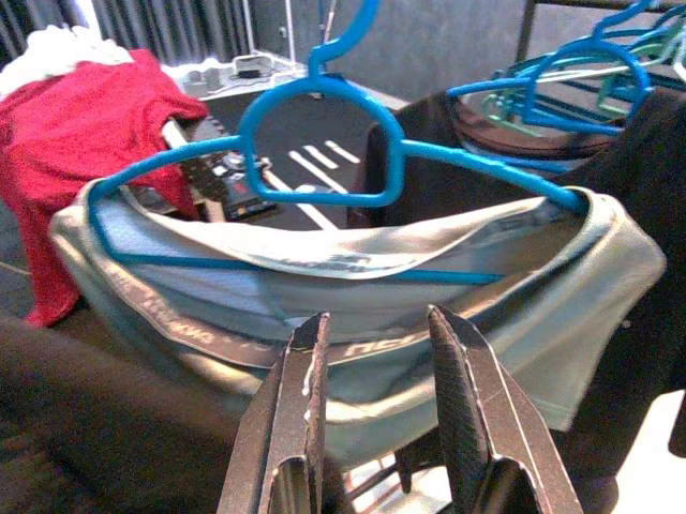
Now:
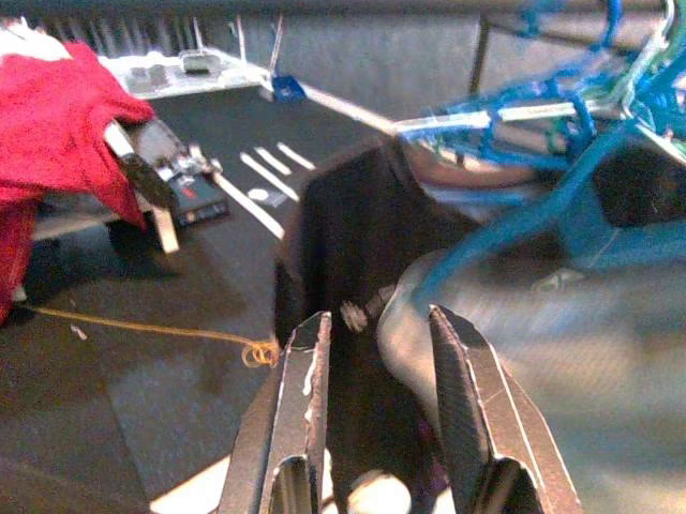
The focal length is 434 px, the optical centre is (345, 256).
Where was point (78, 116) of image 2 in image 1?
[139, 114]
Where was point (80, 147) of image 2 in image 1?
[141, 143]
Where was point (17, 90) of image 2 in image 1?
[87, 93]
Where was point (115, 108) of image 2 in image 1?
[172, 106]
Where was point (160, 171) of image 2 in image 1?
[212, 167]
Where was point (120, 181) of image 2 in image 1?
[176, 175]
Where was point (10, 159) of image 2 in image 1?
[80, 155]
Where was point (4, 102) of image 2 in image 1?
[75, 104]
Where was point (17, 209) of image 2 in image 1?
hidden
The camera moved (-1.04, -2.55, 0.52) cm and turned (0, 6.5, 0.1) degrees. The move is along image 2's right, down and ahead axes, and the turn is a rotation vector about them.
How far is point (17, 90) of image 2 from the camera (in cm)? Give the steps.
In image 1: (87, 93)
Lens distortion: small
Corrected for the turn = (87, 93) rotated by (0, -6.5, -0.1) degrees = (15, 81)
Shift in y = 81 - 90 = -9 px, too small to triangulate
Depth by eye ≈ 100.1 cm
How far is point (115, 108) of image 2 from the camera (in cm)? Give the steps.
In image 1: (172, 106)
Lens distortion: small
Corrected for the turn = (172, 106) rotated by (0, -6.5, -0.1) degrees = (112, 98)
Shift in y = 98 - 108 = -10 px
Pixels from centre = 98 - 256 = -158 px
Depth = (focal length * move down - pixels from centre * move ahead) / shift = (434 * (-2.55) - (-158) * 0.52) / (-10) = (-1106.7 - (-82.16)) / (-10) = -1024.54 / (-10) = 102.5 cm
